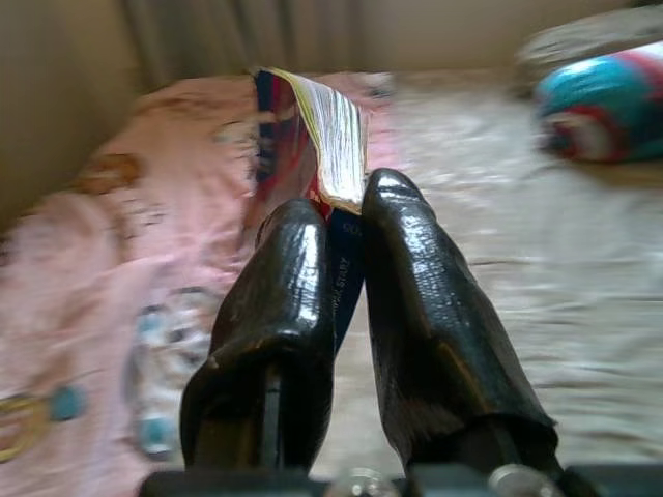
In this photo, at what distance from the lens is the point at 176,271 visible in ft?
1.86

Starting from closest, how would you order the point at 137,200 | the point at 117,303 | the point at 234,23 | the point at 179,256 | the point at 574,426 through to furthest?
the point at 574,426 < the point at 117,303 < the point at 179,256 < the point at 137,200 < the point at 234,23

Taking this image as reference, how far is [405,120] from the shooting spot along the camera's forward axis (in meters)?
1.01

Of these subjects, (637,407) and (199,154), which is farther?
(199,154)

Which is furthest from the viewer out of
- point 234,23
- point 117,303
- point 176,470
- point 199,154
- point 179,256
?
point 234,23

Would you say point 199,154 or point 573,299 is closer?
point 573,299

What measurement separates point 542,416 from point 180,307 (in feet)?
1.69

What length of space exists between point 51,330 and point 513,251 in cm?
65.0

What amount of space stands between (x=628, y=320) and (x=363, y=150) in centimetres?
58.5

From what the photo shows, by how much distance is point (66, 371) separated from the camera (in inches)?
17.82

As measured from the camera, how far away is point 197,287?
0.55 meters

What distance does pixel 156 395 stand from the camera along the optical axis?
0.46 metres

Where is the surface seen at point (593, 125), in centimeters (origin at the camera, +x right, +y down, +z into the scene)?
(50.5, -22.5, 77.8)

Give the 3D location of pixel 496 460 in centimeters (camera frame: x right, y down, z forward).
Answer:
(2.5, 3.3, 6.2)

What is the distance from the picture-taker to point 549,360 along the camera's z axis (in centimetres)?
49.6

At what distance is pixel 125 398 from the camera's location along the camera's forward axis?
1.470ft

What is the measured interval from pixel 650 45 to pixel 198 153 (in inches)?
36.68

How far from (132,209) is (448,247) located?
0.77 meters

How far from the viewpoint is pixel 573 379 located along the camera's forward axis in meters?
0.48

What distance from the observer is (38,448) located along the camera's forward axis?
1.341 ft

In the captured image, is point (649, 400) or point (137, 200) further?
point (137, 200)

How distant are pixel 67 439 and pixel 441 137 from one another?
2.803ft

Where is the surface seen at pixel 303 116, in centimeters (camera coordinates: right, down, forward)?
(-0.8, -3.8, 12.1)
